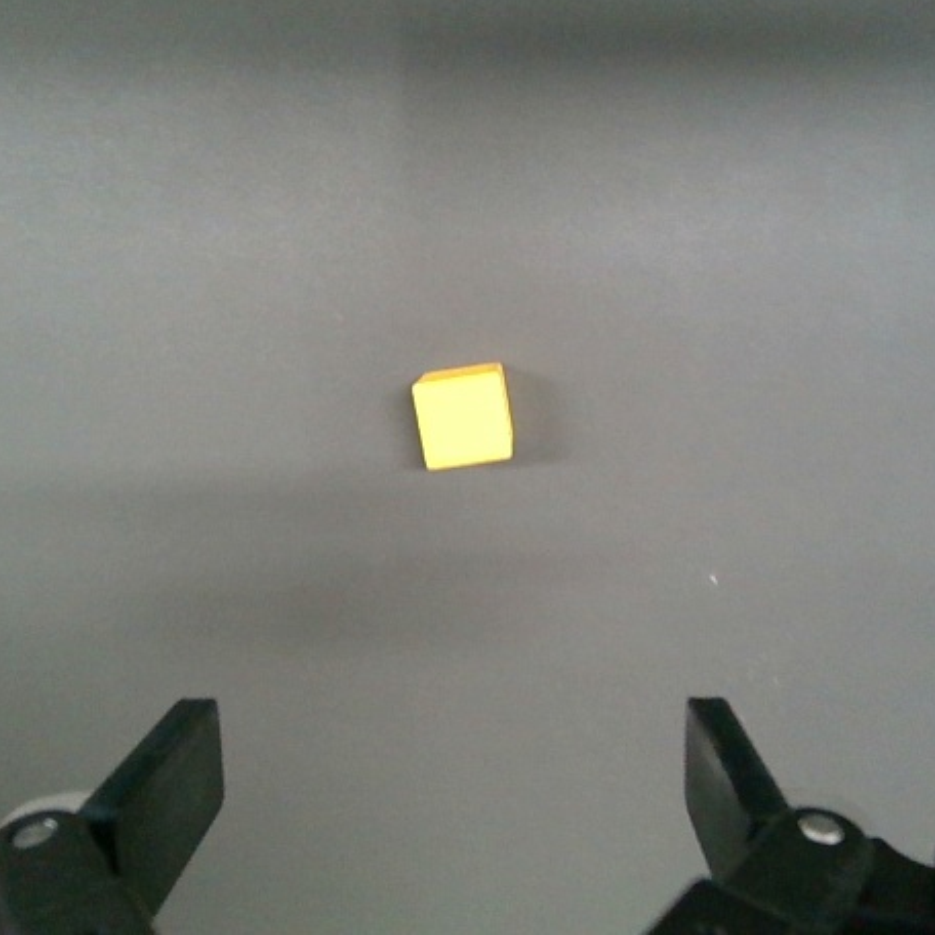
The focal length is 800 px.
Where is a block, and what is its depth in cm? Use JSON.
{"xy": [464, 411], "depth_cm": 44.5}
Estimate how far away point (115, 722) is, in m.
0.551
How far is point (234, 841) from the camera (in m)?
0.568
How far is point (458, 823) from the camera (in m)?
0.558
